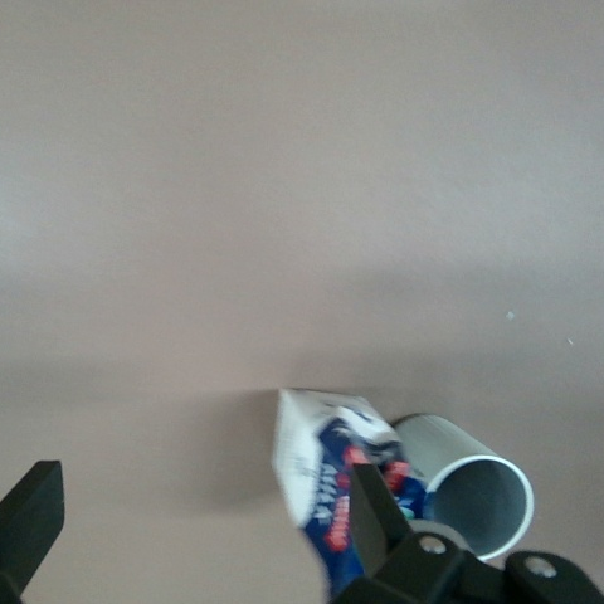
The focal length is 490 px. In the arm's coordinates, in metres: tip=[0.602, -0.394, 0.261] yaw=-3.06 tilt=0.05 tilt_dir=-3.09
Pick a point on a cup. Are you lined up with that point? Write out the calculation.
Cup: pixel (480, 493)
Going straight down, the gripper lands at: (211, 352)
Error right in the picture ~ 0.219 m
Error up in the picture ~ -0.118 m
Picture right, in the arm's axes = (cos(yaw), sin(yaw)) = (cos(-3.06), sin(-3.06)) = (-0.997, -0.082)
Picture up, in the arm's axes = (-sin(yaw), cos(yaw)) = (0.082, -0.997)
Move = error right * picture right + error up * picture up = 0.219 * (-0.997, -0.082) + (-0.118) * (0.082, -0.997) = (-0.228, 0.100) m
Goal = tip + move = (0.602, -0.394) + (-0.228, 0.100) = (0.374, -0.294) m
Length of the move = sqrt((-0.228)**2 + 0.100**2) = 0.249 m
Lined up (within 0.02 m)? 0.249 >= 0.02, so no
